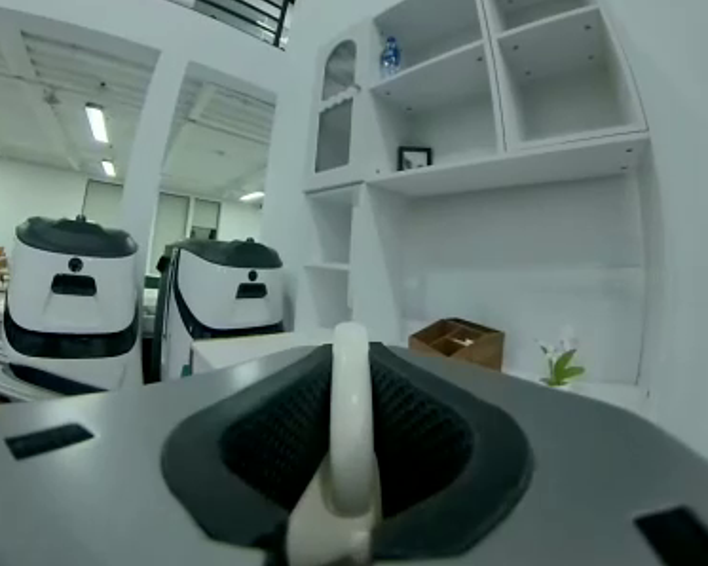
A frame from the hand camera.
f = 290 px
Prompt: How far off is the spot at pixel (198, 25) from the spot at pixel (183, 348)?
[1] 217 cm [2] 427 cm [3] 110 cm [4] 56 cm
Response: 1

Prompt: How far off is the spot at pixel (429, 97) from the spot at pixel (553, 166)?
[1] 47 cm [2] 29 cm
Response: 1

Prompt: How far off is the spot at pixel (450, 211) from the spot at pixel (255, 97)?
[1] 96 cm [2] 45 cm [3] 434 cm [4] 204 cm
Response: 4

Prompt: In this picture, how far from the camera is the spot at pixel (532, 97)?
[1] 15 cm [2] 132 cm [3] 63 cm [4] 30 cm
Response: 3

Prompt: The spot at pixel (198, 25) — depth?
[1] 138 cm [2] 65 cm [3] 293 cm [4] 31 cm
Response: 1

